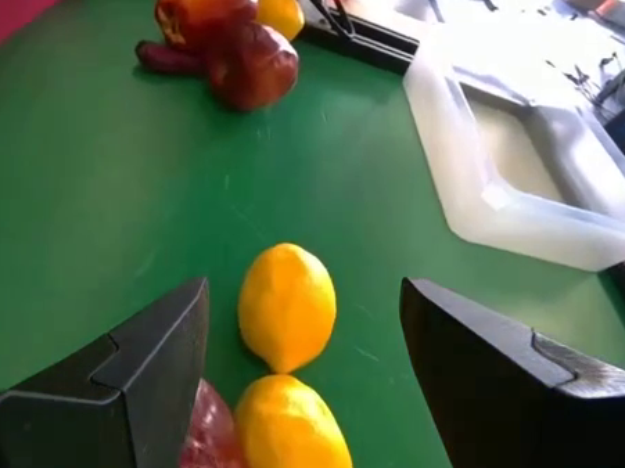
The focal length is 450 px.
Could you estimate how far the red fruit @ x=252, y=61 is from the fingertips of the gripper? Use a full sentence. Measured at the fingertips, my distance to the red fruit @ x=252, y=61 is 274 millimeters.
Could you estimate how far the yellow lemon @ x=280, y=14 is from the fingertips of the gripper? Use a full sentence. Measured at the fingertips, my distance to the yellow lemon @ x=280, y=14 is 376 millimeters.
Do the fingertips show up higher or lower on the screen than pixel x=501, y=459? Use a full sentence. The fingertips are higher in the image.
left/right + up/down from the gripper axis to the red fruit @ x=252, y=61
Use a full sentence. To line the gripper up with the red fruit @ x=252, y=61 in its own frame, it should move 29 millimeters to the left and 55 millimeters up.
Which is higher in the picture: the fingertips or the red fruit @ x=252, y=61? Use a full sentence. The red fruit @ x=252, y=61 is higher in the picture.
